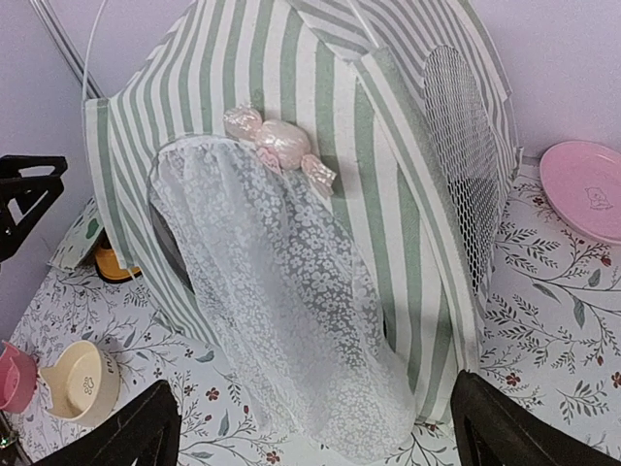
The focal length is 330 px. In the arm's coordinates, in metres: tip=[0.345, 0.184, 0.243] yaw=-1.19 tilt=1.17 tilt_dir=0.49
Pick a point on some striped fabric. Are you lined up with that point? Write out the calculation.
Striped fabric: at (296, 58)
Spot straight below the gripper: (376, 441)
Error right in the image ≈ 0.008 m (measured parallel to the ground, though from here the point appears left of the landing spot)
Error up in the image ≈ 0.116 m
Image right, in the arm's axes = (cos(yaw), sin(yaw)) = (cos(-1.19), sin(-1.19)) = (0.372, -0.928)
Image up, in the arm's axes = (-sin(yaw), cos(yaw)) = (0.928, 0.372)
Move = error right × image right + error up × image up = 0.008 × (0.372, -0.928) + 0.116 × (0.928, 0.372) = (0.111, 0.036) m
Target = tip + move = (0.345, 0.184) + (0.111, 0.036) = (0.456, 0.220) m
Distance to move = √(0.111² + 0.036²) = 0.117 m
Lined up (within 0.02 m)? 0.117 ≥ 0.02, so no
